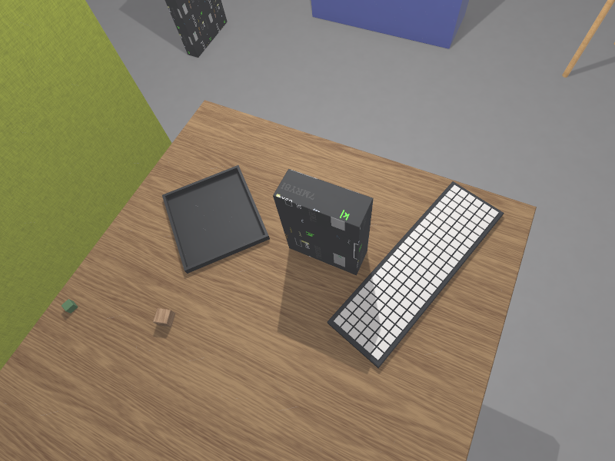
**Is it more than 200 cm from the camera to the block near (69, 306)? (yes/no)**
no

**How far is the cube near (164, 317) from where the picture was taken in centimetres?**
81.2

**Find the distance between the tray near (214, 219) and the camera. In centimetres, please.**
93.6

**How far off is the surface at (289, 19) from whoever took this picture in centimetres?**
245.2

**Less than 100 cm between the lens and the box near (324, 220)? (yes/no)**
yes

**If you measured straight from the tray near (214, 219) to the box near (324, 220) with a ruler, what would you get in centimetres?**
35.6

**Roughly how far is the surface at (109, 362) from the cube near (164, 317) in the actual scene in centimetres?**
14.2

